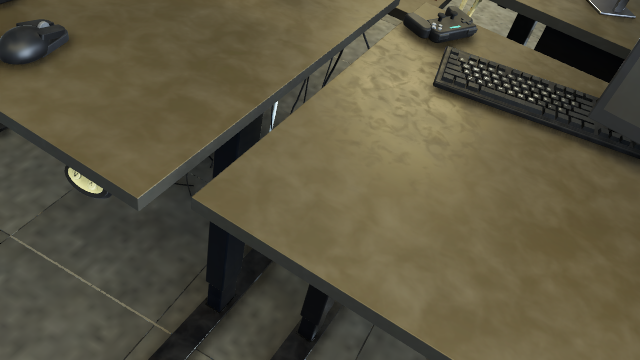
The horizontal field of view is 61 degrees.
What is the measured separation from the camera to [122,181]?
0.678 meters

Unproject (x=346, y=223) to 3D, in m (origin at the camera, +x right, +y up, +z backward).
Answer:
(0.035, -0.058, -0.724)

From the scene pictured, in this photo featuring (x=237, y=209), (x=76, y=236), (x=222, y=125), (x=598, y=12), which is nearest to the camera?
(x=237, y=209)

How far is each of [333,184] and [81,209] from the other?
1138 millimetres

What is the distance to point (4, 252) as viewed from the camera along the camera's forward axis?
1.488 meters

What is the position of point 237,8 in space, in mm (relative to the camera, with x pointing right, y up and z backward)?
(-156, 324, -1028)

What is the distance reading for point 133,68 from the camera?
841mm

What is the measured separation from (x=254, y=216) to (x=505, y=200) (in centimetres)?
38.0

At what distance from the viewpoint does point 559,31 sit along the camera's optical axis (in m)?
1.252

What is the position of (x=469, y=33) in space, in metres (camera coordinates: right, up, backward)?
(0.313, 0.307, -1.140)

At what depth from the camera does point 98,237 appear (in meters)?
1.577

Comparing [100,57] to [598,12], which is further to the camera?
[598,12]

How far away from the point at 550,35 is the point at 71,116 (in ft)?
3.450

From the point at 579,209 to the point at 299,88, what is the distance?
1579 mm

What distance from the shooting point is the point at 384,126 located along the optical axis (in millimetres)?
887

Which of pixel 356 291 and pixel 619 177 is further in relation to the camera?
pixel 619 177

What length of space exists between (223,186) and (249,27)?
38.6 centimetres

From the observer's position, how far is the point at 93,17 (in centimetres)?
91.9

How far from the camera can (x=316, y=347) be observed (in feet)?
4.794

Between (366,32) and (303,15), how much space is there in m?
1.725

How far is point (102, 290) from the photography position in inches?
57.57

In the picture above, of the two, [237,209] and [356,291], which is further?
[237,209]

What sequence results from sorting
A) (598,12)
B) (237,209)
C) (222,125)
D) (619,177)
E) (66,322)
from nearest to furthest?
(237,209) < (222,125) < (619,177) < (598,12) < (66,322)
